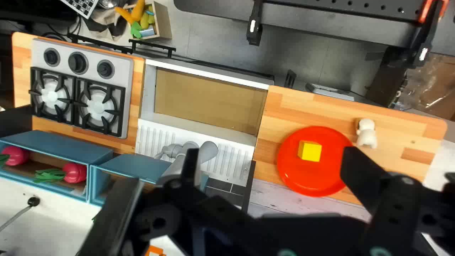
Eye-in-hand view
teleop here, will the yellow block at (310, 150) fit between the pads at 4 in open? Yes
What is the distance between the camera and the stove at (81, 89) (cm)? About 72.1 cm
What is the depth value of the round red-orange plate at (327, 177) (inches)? About 25.9 in
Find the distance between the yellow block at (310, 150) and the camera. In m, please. About 0.624 m
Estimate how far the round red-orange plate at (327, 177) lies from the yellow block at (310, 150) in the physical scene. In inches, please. About 3.7 in
